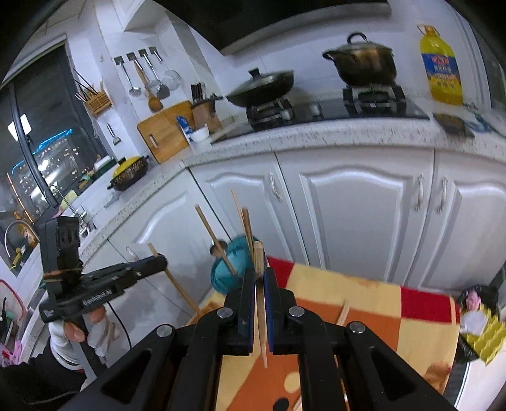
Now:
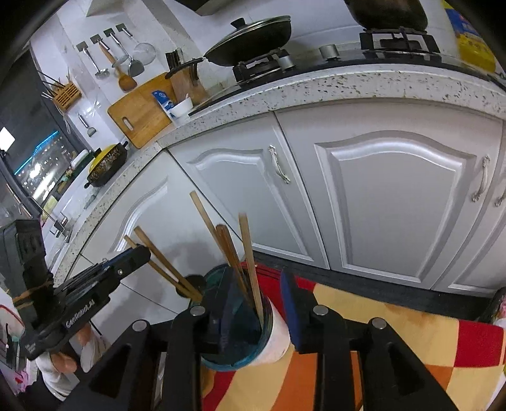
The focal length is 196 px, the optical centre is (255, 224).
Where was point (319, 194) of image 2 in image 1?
[302, 210]
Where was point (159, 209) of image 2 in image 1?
[177, 215]
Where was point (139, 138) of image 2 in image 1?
[162, 155]
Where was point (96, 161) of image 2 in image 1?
[121, 168]
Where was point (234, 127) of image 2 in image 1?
[246, 158]
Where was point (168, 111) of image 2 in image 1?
[187, 135]
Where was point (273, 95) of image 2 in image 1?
[275, 141]
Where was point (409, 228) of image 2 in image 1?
[370, 235]
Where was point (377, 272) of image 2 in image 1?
hidden
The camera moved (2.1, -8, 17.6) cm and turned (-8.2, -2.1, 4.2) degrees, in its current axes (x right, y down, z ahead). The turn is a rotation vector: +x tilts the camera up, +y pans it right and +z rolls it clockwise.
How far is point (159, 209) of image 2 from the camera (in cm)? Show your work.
In image 1: (177, 215)
Lens distortion: too large to triangulate
Estimated depth ≈ 63.5 cm
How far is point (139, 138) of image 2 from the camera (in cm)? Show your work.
In image 1: (162, 155)
Lens distortion: too large to triangulate
Estimated depth ≈ 73.9 cm
